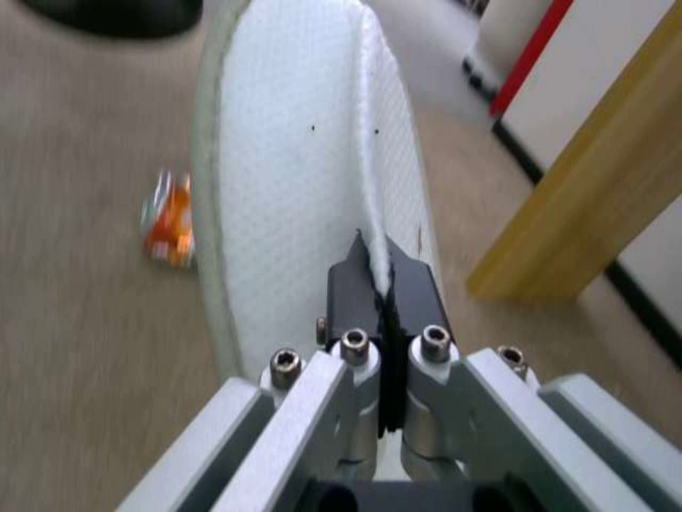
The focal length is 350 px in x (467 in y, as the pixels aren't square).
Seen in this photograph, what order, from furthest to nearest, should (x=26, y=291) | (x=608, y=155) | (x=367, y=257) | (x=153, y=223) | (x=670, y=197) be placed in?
1. (x=670, y=197)
2. (x=608, y=155)
3. (x=153, y=223)
4. (x=26, y=291)
5. (x=367, y=257)

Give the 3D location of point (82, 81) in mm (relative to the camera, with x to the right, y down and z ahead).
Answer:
(-333, -171, 438)

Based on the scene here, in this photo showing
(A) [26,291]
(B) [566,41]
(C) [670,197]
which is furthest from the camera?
(B) [566,41]

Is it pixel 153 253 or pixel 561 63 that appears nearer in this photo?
pixel 153 253

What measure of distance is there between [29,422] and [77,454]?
0.118ft

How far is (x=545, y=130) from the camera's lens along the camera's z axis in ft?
3.60

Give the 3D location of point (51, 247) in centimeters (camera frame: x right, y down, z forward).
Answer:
(-26.1, -0.7, 30.7)

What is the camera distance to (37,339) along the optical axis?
0.26m

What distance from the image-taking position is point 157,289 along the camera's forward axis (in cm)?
32.8

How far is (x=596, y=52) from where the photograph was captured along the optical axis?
38.87 inches

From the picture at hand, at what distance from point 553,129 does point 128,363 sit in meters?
1.22

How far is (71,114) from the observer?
40.0 cm

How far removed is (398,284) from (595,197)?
59.7cm

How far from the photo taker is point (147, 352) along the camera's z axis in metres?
0.29

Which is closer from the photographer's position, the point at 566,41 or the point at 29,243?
the point at 29,243

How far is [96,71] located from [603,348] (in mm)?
898

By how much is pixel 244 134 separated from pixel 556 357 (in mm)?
589

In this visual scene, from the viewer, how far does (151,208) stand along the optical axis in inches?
14.71

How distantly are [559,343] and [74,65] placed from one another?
795mm

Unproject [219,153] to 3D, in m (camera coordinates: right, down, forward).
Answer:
(-0.048, -0.031, 0.135)

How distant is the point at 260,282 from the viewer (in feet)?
0.41

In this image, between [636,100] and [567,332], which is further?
[567,332]

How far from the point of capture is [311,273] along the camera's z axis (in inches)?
5.08
